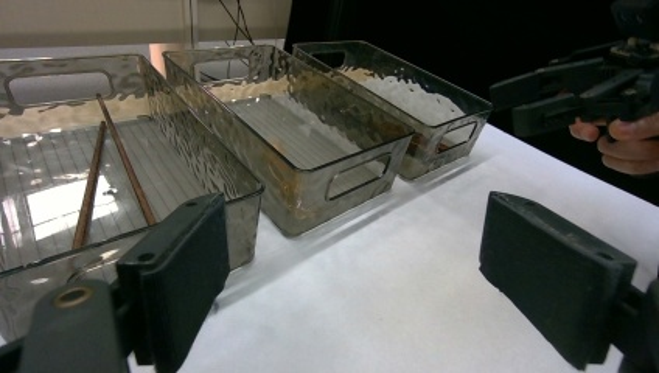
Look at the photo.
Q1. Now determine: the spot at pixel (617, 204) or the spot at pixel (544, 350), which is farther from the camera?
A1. the spot at pixel (617, 204)

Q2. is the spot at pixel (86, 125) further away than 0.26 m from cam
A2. yes

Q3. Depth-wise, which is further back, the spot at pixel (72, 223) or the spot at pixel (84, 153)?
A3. the spot at pixel (84, 153)

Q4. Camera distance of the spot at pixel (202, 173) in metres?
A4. 0.32 m

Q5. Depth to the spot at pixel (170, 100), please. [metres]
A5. 0.33 m

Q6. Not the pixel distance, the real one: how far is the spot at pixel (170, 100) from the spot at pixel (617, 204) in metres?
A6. 0.58 m

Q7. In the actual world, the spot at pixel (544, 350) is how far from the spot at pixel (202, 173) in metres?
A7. 0.32 m

